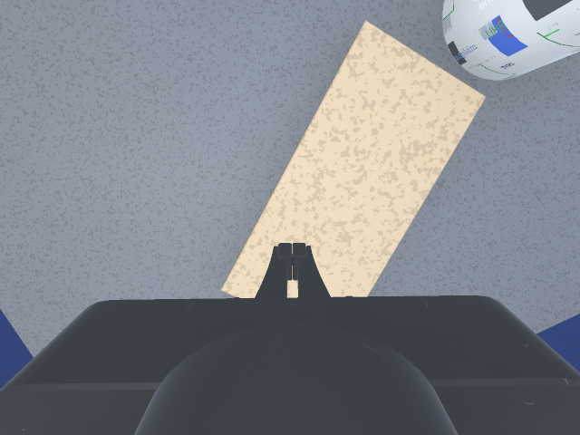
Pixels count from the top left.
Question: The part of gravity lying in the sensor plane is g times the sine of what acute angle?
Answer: 9 degrees

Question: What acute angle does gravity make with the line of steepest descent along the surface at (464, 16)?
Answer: 0 degrees

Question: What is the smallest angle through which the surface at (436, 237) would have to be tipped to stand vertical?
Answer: 90 degrees

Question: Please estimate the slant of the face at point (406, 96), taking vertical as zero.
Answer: 90 degrees

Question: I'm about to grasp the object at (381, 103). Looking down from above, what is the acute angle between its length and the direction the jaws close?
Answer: 61 degrees

